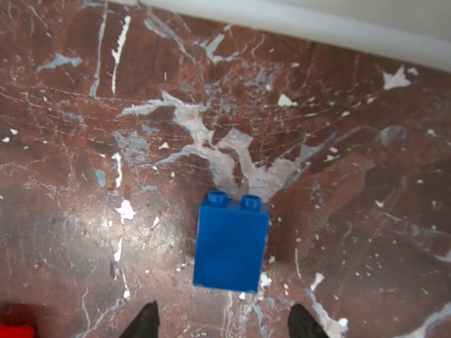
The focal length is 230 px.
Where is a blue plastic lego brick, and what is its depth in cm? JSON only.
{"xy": [229, 246], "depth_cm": 10.6}
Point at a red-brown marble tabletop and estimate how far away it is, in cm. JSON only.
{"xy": [44, 153], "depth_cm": 11.6}
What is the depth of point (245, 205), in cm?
10.7
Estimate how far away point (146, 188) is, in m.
0.12
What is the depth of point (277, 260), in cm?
12.3
